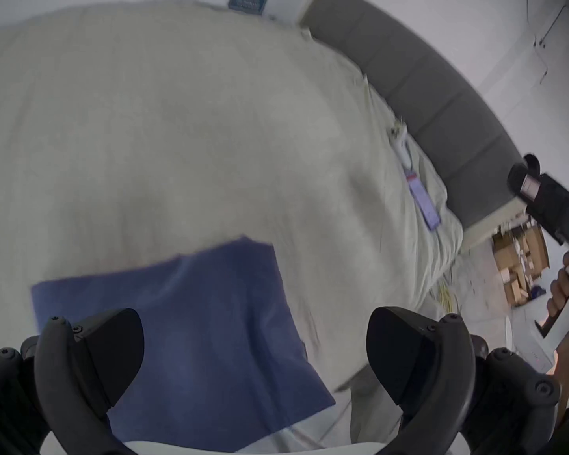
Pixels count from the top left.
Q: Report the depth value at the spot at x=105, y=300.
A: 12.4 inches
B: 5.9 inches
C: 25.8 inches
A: B: 5.9 inches
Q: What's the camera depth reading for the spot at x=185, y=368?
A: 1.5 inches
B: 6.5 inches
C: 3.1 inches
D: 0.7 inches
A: B: 6.5 inches
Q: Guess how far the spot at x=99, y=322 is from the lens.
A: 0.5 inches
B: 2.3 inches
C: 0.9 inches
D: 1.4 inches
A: B: 2.3 inches
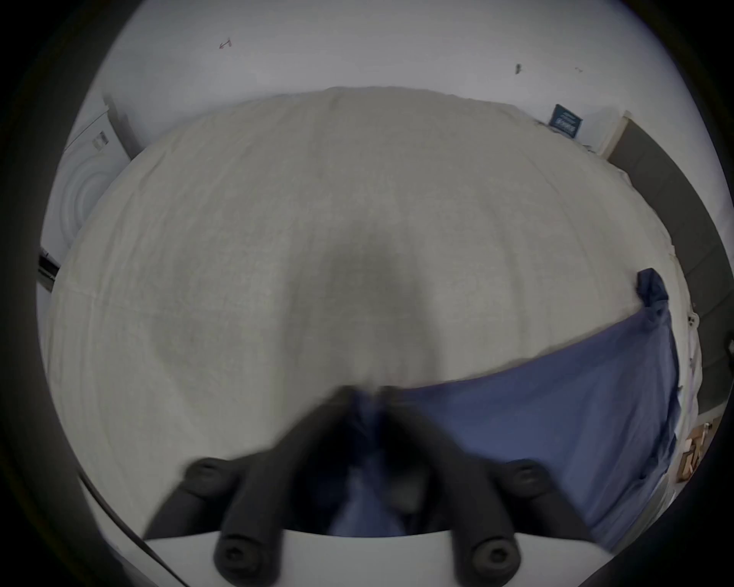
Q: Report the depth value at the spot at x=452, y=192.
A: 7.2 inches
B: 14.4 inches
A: A: 7.2 inches
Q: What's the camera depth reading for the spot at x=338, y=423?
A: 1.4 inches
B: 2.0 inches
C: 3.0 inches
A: C: 3.0 inches
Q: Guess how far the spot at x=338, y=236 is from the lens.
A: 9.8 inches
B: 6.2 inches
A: B: 6.2 inches
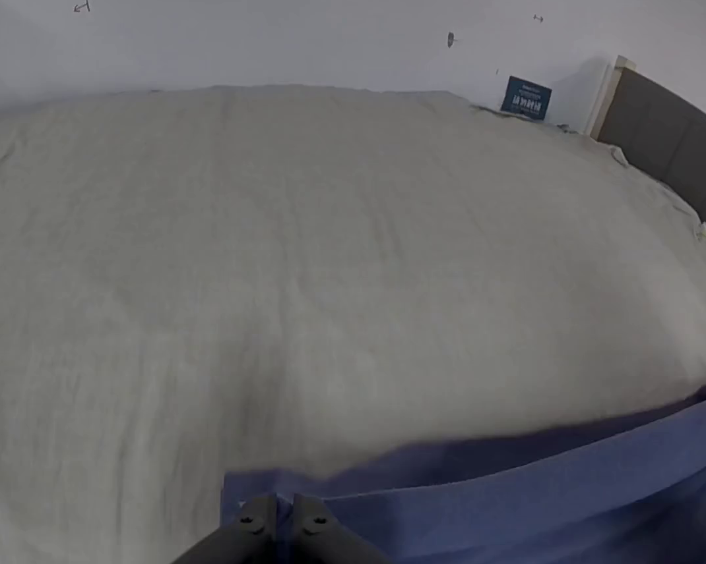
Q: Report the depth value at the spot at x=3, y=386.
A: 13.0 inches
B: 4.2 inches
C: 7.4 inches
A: C: 7.4 inches
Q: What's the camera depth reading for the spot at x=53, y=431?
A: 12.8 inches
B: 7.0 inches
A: B: 7.0 inches
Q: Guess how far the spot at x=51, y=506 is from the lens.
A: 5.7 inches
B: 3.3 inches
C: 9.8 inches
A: A: 5.7 inches
